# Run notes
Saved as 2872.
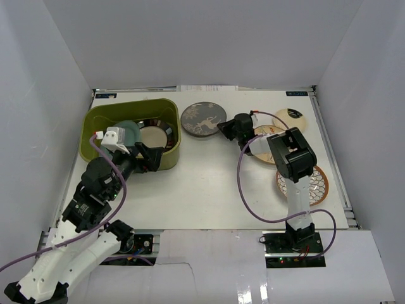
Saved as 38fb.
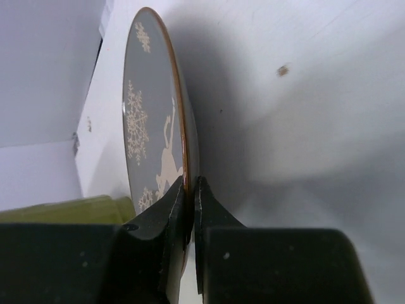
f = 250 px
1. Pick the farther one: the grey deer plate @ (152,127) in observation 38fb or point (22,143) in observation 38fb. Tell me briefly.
Point (22,143) in observation 38fb is further.
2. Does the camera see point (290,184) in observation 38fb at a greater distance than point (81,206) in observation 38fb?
Nope.
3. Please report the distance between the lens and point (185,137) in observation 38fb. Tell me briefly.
I'd estimate 12.3 centimeters.
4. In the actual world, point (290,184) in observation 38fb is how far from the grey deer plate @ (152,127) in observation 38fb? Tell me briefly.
Best guess: 13.8 centimeters.
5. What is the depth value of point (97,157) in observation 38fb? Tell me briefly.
Somewhere near 52.5 centimeters.
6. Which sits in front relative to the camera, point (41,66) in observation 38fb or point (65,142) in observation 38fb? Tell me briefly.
Point (41,66) in observation 38fb, by the look of it.
